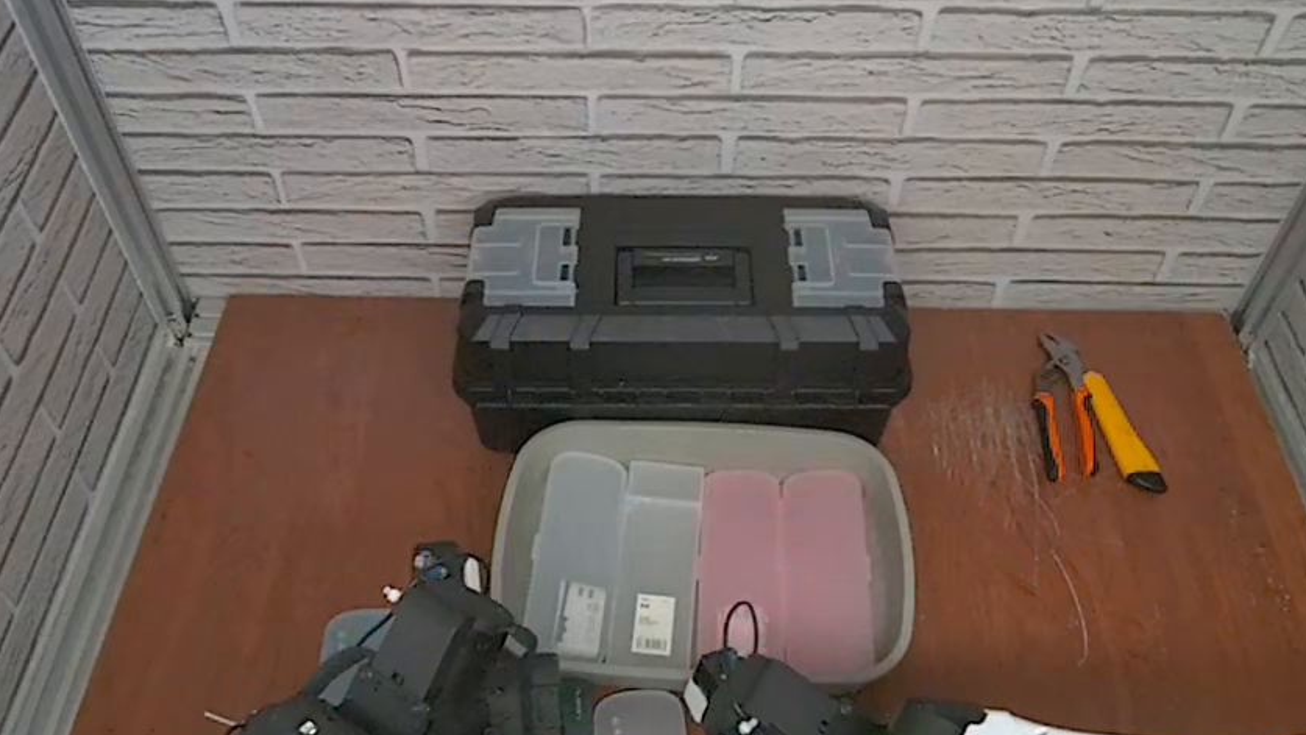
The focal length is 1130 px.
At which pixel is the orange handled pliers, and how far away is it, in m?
(1066, 365), 1.182 m
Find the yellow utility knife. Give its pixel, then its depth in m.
(1139, 468), 1.090 m
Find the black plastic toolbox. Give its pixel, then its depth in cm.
(595, 309), 98.7 cm
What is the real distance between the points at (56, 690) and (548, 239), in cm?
59.0
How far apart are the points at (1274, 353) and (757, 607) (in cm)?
69.9
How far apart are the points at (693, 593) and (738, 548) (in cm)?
6.6
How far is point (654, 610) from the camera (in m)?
0.96
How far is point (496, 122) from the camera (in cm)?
109.2
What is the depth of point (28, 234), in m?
0.99
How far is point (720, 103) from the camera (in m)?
1.07
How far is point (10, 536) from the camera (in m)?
0.96
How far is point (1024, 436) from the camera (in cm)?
113.3
